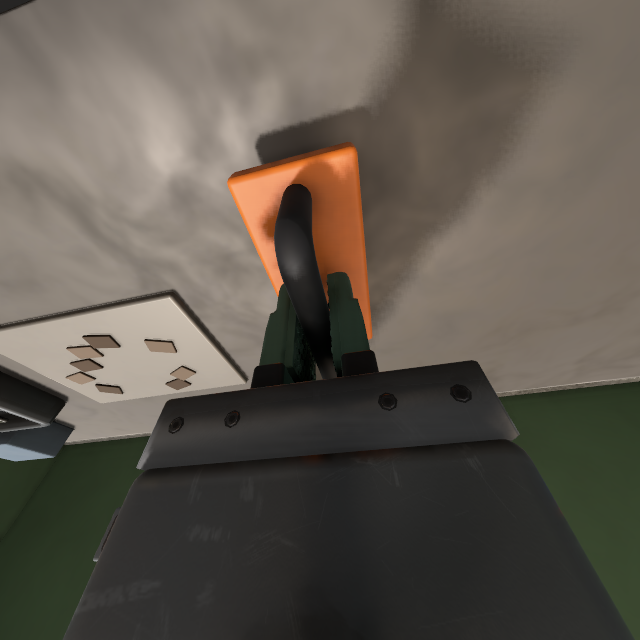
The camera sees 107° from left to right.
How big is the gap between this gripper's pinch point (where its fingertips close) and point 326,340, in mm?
32

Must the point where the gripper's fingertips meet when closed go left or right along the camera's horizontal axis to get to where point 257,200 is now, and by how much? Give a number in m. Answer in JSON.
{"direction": "left", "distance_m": 0.030}

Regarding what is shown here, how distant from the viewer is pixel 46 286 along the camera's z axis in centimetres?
19.2

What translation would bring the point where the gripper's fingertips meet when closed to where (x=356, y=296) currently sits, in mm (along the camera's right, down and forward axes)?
(24, -6, 23)

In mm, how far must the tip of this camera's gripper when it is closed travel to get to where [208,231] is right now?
99

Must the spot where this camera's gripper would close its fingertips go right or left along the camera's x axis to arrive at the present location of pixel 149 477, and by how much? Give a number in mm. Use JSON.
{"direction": "left", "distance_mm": 44}

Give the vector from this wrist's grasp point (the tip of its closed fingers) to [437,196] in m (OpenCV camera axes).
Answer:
(0.075, -0.070, 0.019)

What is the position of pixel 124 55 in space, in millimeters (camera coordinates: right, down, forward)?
(-88, -118, 104)

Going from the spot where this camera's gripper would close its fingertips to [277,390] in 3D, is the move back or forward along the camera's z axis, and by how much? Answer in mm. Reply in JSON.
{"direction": "back", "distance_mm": 62}

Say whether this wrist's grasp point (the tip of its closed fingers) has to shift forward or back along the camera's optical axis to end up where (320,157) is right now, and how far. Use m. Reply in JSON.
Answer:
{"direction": "back", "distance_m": 0.032}

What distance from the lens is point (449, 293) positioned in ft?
0.682

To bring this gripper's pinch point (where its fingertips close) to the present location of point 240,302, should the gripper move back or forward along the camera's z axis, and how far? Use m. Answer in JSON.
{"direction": "forward", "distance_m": 0.078}

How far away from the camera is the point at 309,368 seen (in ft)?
0.358

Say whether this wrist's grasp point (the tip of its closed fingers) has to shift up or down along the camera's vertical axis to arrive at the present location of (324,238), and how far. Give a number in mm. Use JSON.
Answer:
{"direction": "up", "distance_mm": 34}

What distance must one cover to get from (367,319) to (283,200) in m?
0.102

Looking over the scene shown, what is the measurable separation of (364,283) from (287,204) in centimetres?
7.4

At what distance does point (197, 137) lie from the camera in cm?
12.5

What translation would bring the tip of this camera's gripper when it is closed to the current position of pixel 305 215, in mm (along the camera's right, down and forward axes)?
(-6, -29, -47)

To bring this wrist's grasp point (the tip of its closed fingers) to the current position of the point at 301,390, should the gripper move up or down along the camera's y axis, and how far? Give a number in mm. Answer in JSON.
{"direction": "down", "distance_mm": 30}

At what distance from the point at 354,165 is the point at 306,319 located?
7.0cm
